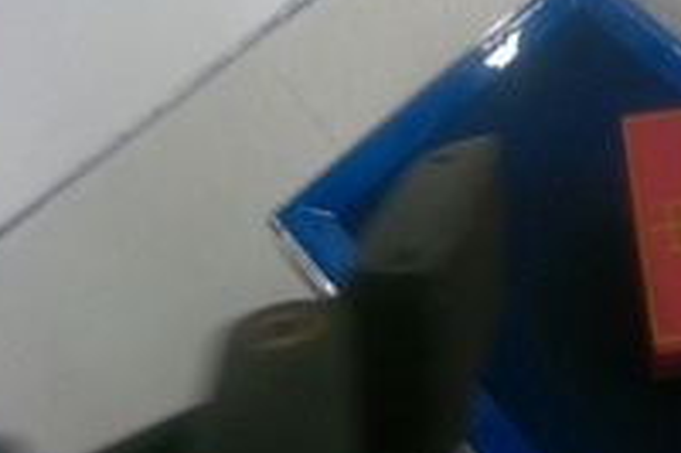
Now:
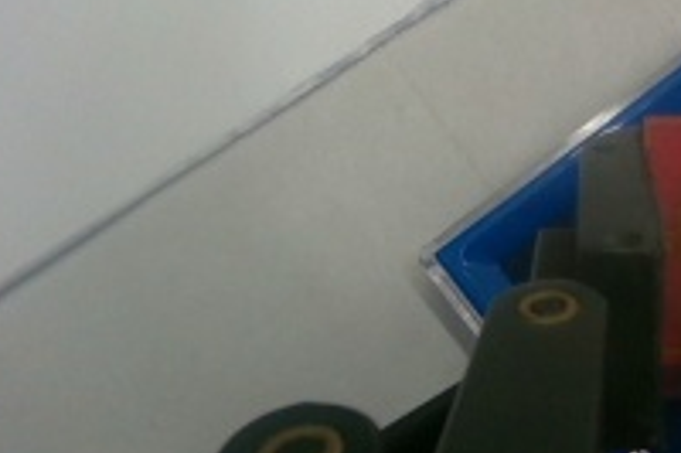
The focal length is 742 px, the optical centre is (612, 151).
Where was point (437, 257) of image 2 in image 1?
[281, 220]
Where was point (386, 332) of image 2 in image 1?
[255, 295]
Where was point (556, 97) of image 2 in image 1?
[408, 72]
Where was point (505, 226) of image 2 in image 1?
[338, 185]
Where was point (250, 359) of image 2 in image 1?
[136, 329]
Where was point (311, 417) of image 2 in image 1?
on the gripper
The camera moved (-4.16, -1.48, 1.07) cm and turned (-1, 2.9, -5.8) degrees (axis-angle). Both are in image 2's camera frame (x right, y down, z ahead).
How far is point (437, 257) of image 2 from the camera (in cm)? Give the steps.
Match in image 1: (281, 220)
Lens distortion: small
With the camera's turn undone = (281, 220) rotated by (1, -2.9, 5.8) degrees = (231, 172)
Disparity in x = 231 − 437 = -206 px
Pixels from centre = 231 − 612 = -381 px
Depth = (focal length × move right − pixels from centre × move ahead) / disparity = (742 × (-4.16) − (-381) × 1.07) / (-206) = (-3086.72 − (-407.67)) / (-206) = -2679.05 / (-206) = 13.0 cm
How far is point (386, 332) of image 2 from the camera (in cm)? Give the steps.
Match in image 1: (255, 295)
Lens distortion: small
With the camera's turn undone = (255, 295) rotated by (1, -2.9, 5.8) degrees = (196, 246)
Disparity in x = 196 − 386 = -190 px
Pixels from centre = 196 − 612 = -416 px
Depth = (focal length × move right − pixels from centre × move ahead) / disparity = (742 × (-4.16) − (-416) × 1.07) / (-190) = (-3086.72 − (-445.12)) / (-190) = -2641.6 / (-190) = 13.9 cm
